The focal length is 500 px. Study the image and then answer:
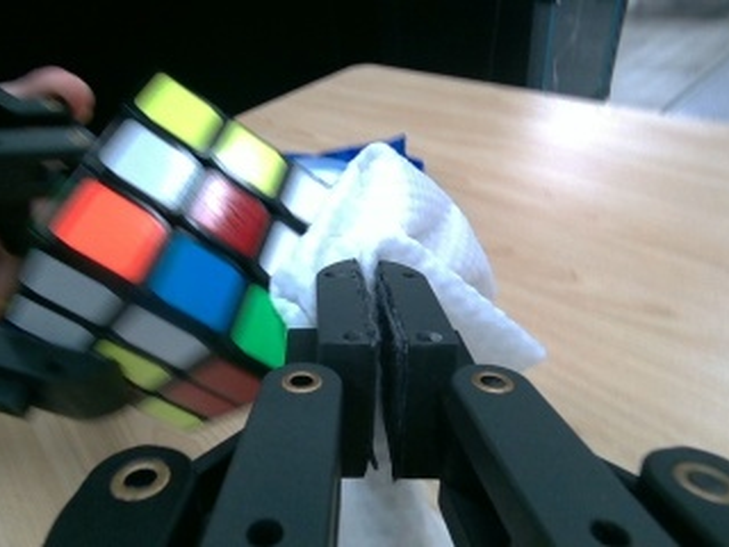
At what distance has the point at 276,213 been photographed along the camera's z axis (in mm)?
125

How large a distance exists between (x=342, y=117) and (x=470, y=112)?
0.13m

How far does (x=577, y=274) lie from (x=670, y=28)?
119.30 inches

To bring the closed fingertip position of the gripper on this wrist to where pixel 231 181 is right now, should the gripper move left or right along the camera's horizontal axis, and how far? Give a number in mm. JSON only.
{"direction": "left", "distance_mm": 34}

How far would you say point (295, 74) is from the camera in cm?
136.5

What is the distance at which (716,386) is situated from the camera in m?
0.23

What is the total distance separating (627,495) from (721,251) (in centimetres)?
30.9

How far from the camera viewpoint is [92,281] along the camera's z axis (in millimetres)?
91

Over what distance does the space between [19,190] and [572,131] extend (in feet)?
1.39

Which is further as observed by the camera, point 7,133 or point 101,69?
point 101,69

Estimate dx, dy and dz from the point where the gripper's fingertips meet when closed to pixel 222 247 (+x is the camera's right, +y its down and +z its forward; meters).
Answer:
(-0.034, -0.013, 0.003)

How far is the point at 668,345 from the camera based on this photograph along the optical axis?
251 mm

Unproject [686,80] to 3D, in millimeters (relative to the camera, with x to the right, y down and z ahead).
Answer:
(1294, -778, 2089)

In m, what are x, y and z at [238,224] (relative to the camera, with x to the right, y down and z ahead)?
(-0.032, -0.012, 0.123)

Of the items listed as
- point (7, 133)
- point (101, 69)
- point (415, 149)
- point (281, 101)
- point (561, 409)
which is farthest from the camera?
point (101, 69)

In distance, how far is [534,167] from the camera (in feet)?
1.31

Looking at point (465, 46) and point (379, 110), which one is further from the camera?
point (465, 46)

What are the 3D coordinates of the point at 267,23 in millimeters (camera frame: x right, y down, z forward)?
(-249, -640, 1248)

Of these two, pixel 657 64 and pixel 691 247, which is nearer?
pixel 691 247

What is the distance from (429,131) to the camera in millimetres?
474

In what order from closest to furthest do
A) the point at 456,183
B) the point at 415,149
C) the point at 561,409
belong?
the point at 561,409 → the point at 456,183 → the point at 415,149

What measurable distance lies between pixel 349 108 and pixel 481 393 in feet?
1.70

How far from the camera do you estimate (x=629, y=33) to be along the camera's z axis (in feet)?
8.74

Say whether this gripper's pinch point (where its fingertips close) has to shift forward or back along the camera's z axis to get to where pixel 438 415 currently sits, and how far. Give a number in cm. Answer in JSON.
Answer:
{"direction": "back", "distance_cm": 3.6}

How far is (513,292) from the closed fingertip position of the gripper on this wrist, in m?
0.20

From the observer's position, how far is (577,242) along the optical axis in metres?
0.32

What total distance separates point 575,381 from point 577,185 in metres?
0.18
